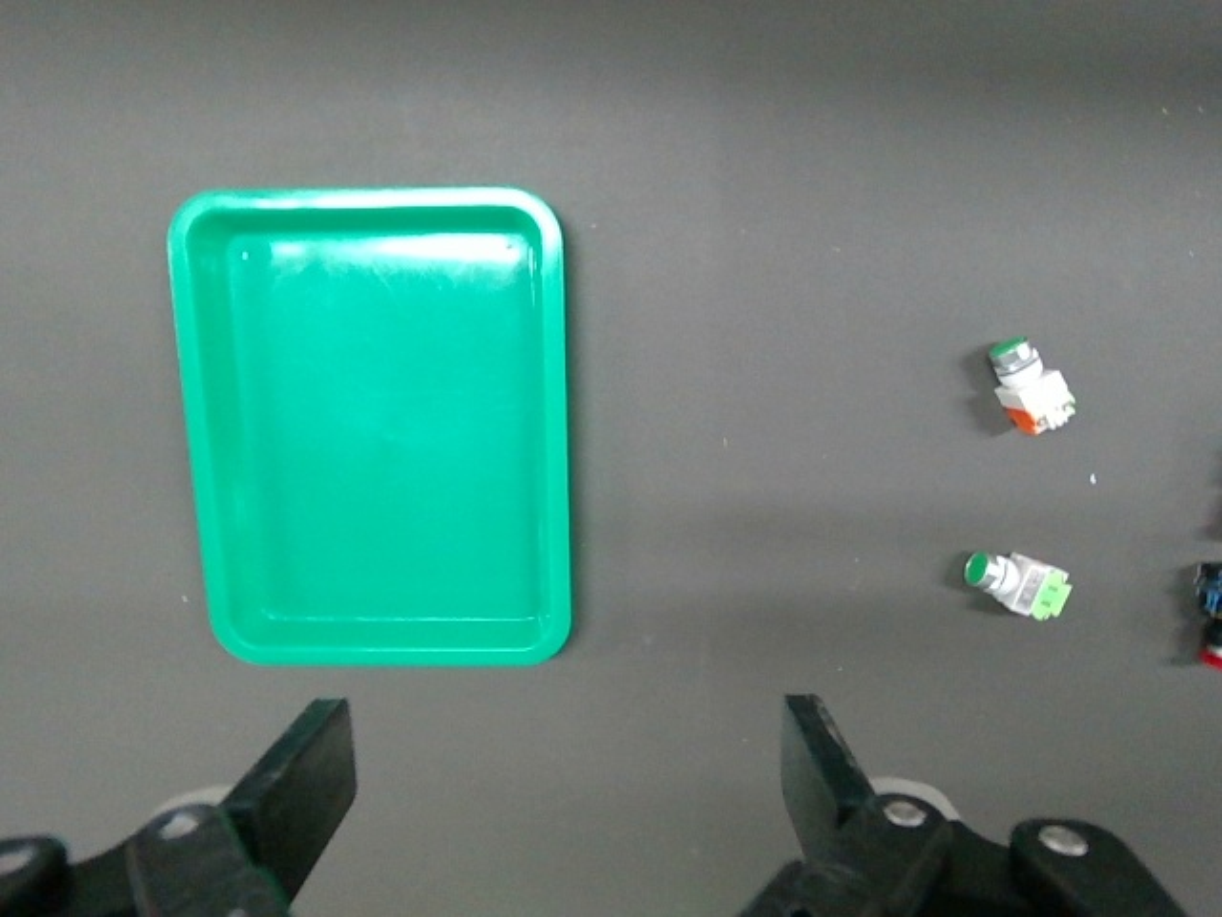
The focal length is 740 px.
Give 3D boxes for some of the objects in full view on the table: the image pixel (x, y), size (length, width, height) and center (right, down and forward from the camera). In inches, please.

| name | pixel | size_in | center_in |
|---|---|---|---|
| small white toy figure | [1037, 400] | [2.5, 1.3, 1.4] | [11.0, -2.0, 19.7] |
| green plastic tray | [375, 379] | [12.8, 10.3, 1.2] | [-6.4, -0.6, 20.6] |

